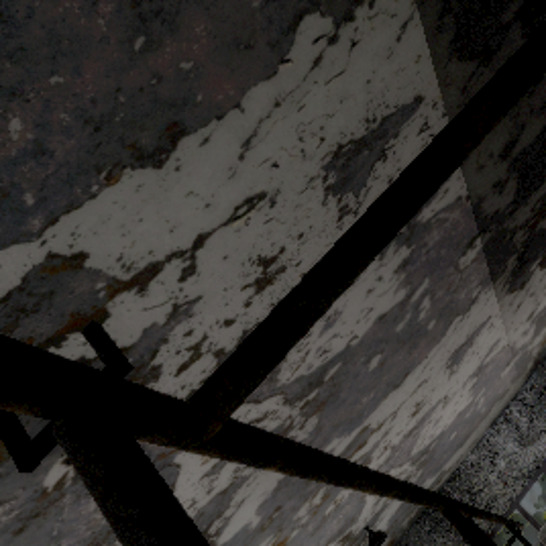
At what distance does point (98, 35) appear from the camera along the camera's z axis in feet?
12.5

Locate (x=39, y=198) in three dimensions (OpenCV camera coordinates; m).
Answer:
(-1.42, -0.50, 4.35)

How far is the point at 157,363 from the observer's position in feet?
21.1

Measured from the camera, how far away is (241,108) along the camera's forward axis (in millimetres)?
4906

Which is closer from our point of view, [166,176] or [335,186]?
[166,176]

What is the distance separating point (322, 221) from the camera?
6691 mm

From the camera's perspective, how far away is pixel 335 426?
35.4 ft

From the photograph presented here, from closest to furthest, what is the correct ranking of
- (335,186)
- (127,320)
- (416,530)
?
(127,320)
(335,186)
(416,530)

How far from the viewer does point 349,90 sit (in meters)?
5.58

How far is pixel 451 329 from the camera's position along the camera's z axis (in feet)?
39.2

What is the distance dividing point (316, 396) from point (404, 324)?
1.76 m

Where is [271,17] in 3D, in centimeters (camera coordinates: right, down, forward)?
(-1, -183, 448)

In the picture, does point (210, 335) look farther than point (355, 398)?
No

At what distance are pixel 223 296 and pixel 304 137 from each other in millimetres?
1722

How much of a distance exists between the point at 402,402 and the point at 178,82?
9482mm

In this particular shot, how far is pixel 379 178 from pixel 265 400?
10.4 ft

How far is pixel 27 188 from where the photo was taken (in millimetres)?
4245

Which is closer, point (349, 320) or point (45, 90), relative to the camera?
point (45, 90)

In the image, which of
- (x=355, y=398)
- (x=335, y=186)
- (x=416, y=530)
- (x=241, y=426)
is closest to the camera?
(x=241, y=426)

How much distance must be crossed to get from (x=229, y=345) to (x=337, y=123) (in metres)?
2.59

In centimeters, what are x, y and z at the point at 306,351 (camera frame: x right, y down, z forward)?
(47, 91, 838)

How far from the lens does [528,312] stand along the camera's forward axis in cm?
1556

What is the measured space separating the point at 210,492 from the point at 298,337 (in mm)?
7379
